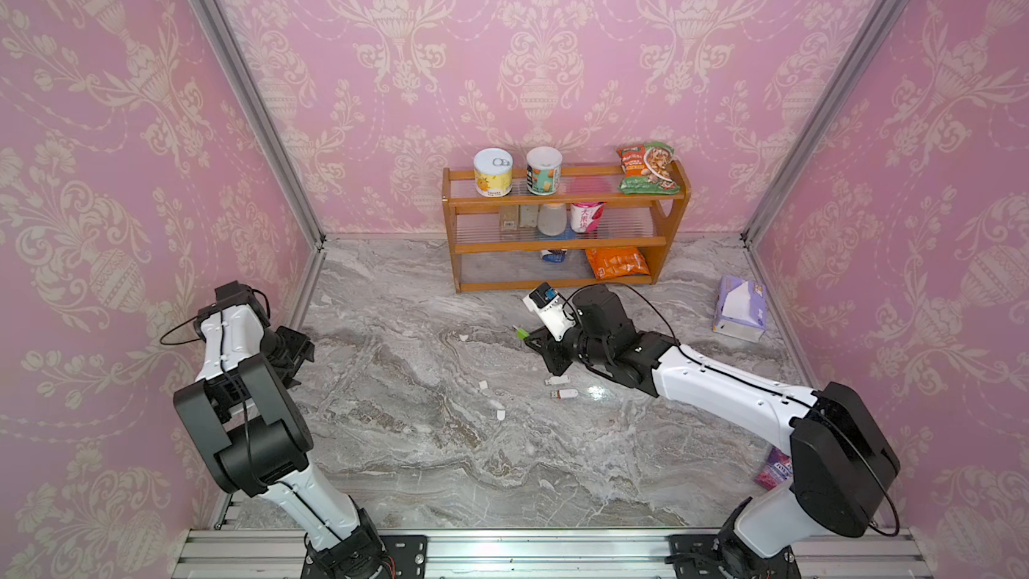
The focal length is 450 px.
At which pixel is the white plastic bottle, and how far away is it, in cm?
(552, 217), 100.7 cm
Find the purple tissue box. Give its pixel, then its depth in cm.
(741, 312), 99.8 cm
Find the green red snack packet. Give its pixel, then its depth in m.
(648, 168), 0.889 m
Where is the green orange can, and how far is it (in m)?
(543, 162), 0.862 m
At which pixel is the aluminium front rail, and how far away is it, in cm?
(189, 558), 77.8 cm
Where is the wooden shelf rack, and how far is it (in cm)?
(589, 231), 100.7 cm
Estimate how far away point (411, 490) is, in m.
0.827
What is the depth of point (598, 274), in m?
1.096
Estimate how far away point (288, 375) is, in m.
0.799
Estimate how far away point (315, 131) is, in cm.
102.0
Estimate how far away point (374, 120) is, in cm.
99.6
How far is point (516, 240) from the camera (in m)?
1.045
